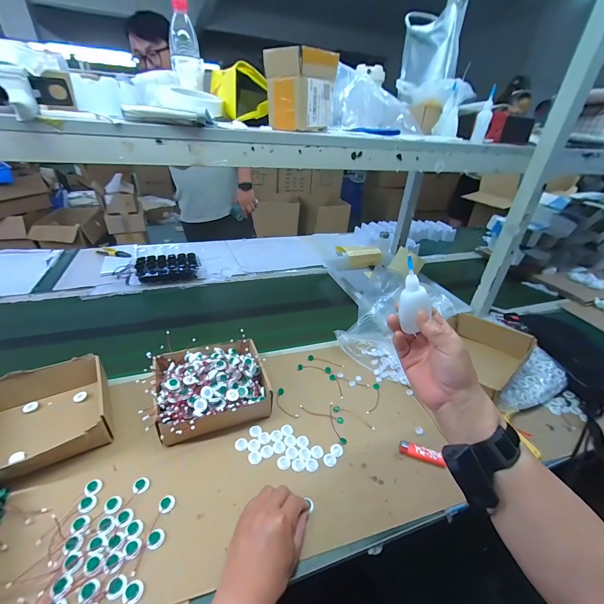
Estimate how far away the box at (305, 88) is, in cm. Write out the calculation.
Edge pixels: (300, 45), (300, 131)
Real size parallel to the image plane ≈ 16.6 cm
Size in the image = 131 − 45 = 86 px
Focal length ≈ 300 px
Depth = focal length × real size / size in the image = 300 × 16.6 / 86 = 57.9 cm
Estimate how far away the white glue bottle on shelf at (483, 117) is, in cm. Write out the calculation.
Edge pixels: (495, 84), (475, 143)
Real size parallel to the image plane ≈ 14.0 cm
Size in the image = √((495 − 475)² + (143 − 84)²) = 62 px
Depth = focal length × real size / size in the image = 300 × 14.0 / 62 = 67.7 cm
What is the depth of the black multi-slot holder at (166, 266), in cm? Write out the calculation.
Edge pixels: (135, 270), (199, 266)
Real size parallel to the image plane ≈ 22.6 cm
Size in the image = √((199 − 135)² + (270 − 266)²) = 64 px
Depth = focal length × real size / size in the image = 300 × 22.6 / 64 = 105.9 cm
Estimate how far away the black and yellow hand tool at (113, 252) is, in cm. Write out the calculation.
Edge pixels: (96, 251), (131, 255)
Real size parallel to the image plane ≈ 14.4 cm
Size in the image = √((131 − 96)² + (255 − 251)²) = 35 px
Depth = focal length × real size / size in the image = 300 × 14.4 / 35 = 123.4 cm
